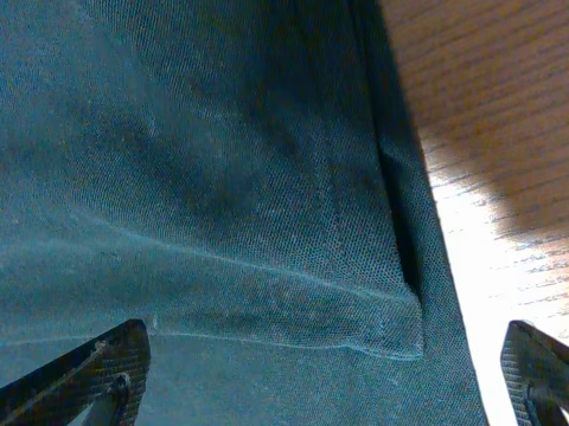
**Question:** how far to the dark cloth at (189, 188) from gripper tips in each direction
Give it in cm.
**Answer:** left by 4.9 centimeters, then up by 2.1 centimeters, then forward by 5.8 centimeters

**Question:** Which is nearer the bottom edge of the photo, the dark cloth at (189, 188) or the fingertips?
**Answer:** the fingertips

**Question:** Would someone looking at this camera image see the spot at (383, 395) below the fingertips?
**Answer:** yes

